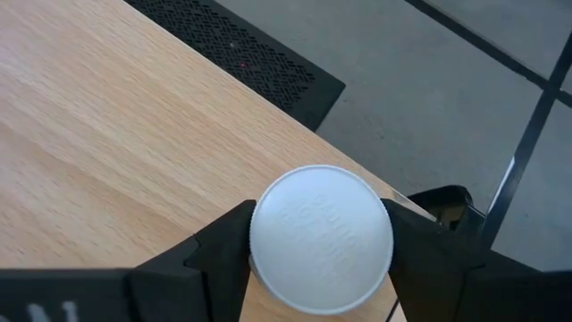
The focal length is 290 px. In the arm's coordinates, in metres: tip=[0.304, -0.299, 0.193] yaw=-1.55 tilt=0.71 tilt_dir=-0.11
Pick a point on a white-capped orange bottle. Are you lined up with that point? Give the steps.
White-capped orange bottle: pixel (319, 239)
Going straight down, the gripper lands at: (317, 211)
Offset right in the image ≈ -0.004 m
Offset up in the image ≈ -0.013 m
Image right, in the arm's axes = (cos(yaw), sin(yaw)) = (cos(-1.55), sin(-1.55)) = (0.021, -1.000)
Image up, in the arm's axes = (-sin(yaw), cos(yaw)) = (1.000, 0.021)
Move = offset right * image right + offset up * image up = -0.004 * (0.021, -1.000) + (-0.013) * (1.000, 0.021) = (-0.013, 0.004) m
Target = tip + move = (0.304, -0.299) + (-0.013, 0.004) = (0.291, -0.295) m
Distance to move = sqrt((-0.013)^2 + 0.004^2) = 0.014 m
Lined up (within 0.02 m)? 0.014 < 0.02, so yes
